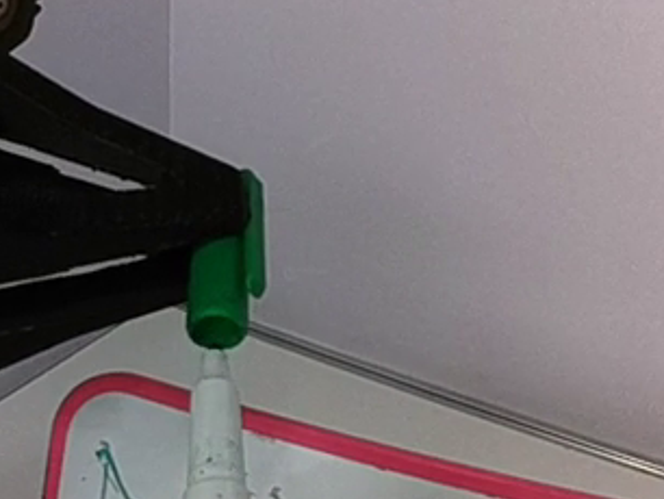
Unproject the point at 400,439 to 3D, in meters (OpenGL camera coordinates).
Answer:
(0.064, -0.170, -0.660)

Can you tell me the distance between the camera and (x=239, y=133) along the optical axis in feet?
2.549

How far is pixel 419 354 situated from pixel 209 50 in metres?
0.384

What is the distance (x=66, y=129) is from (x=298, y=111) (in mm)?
618

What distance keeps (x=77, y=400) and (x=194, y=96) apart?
610mm

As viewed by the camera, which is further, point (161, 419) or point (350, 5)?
point (350, 5)

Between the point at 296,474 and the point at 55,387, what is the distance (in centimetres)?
54.6

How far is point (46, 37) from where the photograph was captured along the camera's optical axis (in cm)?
62.0

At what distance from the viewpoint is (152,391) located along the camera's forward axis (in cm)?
21.7

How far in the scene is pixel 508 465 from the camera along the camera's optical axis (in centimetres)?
63.6

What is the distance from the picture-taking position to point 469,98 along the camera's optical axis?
652 millimetres

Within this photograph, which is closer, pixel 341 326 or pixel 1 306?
pixel 1 306

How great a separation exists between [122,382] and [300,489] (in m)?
0.064

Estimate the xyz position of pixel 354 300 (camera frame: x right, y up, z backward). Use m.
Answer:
(0.024, -0.053, -0.782)

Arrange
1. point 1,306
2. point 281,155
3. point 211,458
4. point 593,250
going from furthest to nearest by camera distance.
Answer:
point 281,155, point 593,250, point 1,306, point 211,458

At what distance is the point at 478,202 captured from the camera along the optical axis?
68.1 cm

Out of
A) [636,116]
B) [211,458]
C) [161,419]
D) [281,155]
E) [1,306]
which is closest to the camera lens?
[211,458]

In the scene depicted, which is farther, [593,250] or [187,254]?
[593,250]

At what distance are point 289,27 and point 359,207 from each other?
190 millimetres

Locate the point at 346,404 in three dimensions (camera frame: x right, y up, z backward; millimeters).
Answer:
(15, -148, -706)

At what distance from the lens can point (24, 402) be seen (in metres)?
0.656

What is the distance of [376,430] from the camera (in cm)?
67.2

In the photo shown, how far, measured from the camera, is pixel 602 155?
614 mm
